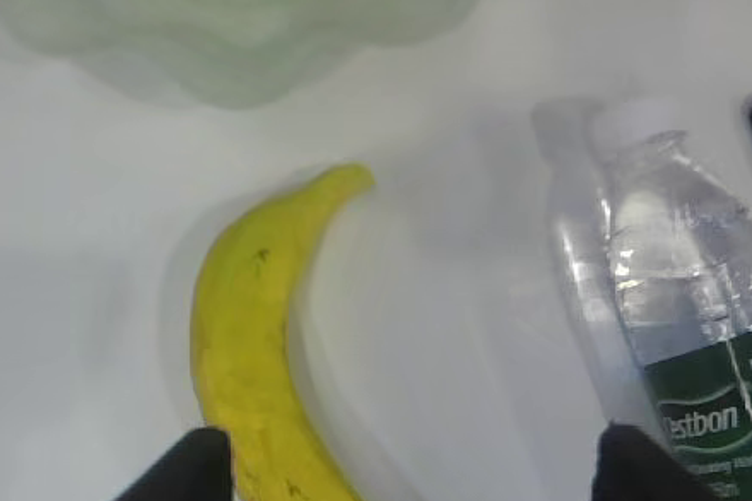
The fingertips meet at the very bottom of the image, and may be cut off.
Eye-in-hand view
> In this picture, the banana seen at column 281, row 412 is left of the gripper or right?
Left
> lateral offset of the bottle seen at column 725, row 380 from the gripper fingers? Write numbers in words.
Right ten centimetres
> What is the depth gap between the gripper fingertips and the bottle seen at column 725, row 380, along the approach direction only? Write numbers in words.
Fifteen centimetres
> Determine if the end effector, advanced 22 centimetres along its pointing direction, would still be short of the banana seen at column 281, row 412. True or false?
False
